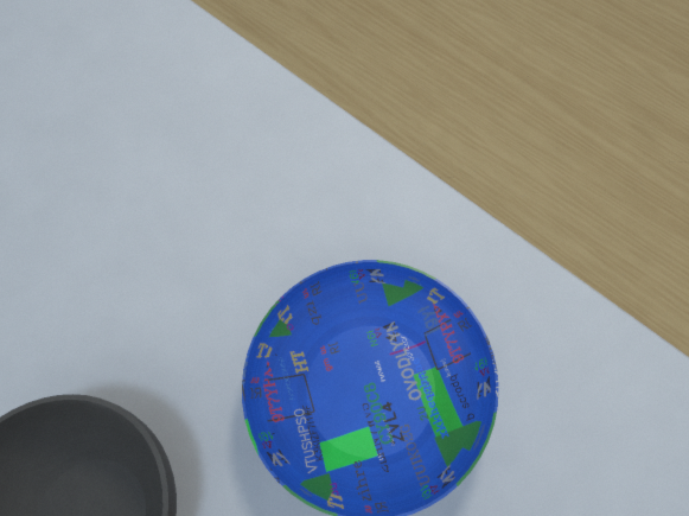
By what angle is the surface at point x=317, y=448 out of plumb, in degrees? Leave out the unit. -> 54
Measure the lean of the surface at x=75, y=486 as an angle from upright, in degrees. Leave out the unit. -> 90
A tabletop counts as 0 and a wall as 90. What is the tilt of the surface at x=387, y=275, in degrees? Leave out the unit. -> 54
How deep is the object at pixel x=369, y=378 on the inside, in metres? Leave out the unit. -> 0.03
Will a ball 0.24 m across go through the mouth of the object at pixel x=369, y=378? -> no
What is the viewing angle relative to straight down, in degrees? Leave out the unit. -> 23
